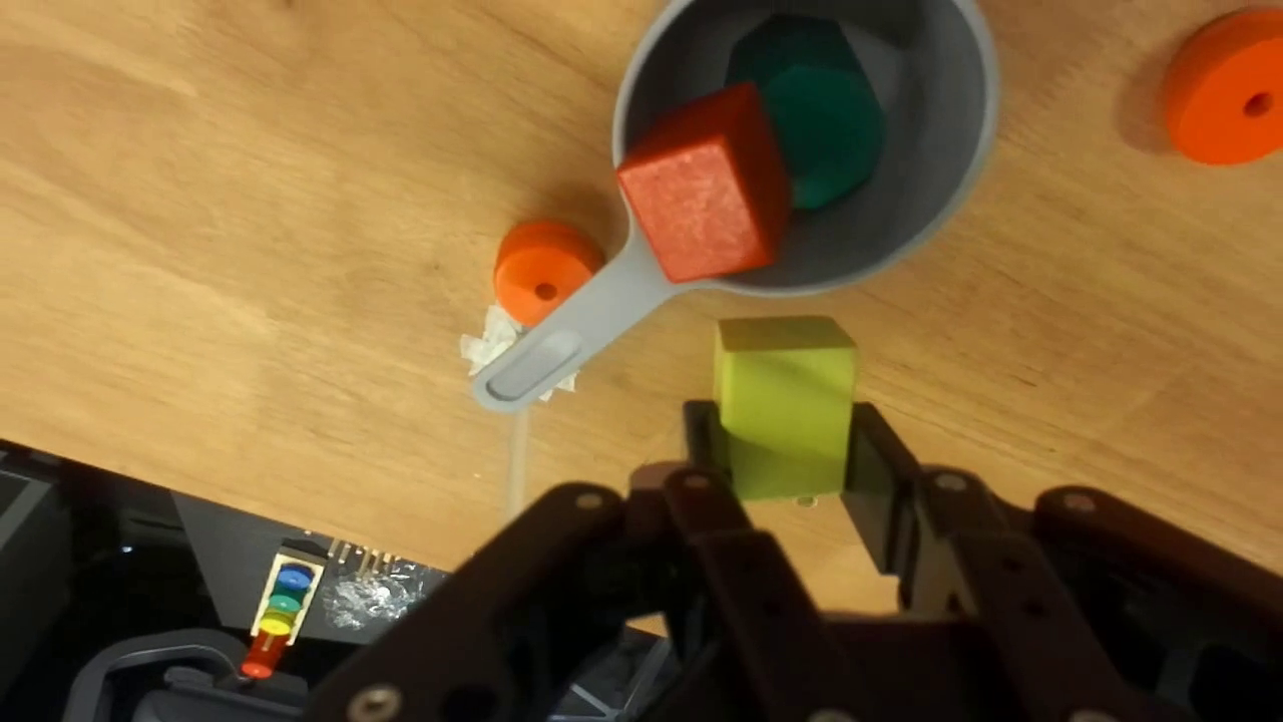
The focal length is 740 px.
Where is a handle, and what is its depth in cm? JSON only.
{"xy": [625, 292], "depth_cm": 19.8}
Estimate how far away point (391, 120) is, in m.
0.229
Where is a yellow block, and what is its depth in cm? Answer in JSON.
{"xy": [786, 357], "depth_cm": 15.0}
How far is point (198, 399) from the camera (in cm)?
31.8
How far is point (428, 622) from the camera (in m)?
0.092
